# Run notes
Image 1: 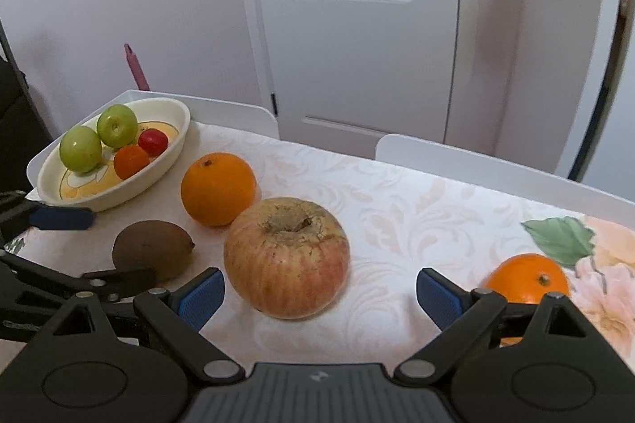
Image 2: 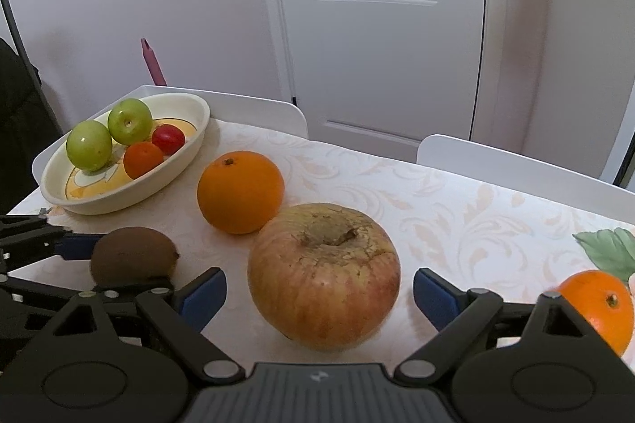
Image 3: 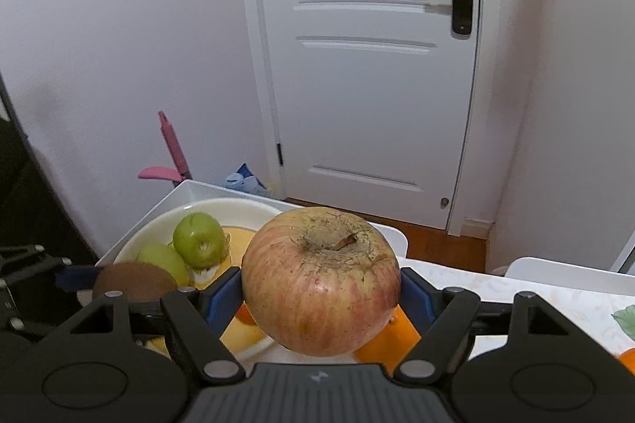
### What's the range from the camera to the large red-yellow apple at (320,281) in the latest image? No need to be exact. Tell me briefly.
Approximately 4 in.

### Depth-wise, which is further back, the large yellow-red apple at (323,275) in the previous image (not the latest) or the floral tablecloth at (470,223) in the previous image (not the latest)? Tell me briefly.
Farther: the floral tablecloth

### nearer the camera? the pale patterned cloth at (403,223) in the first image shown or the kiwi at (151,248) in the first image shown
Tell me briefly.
the kiwi

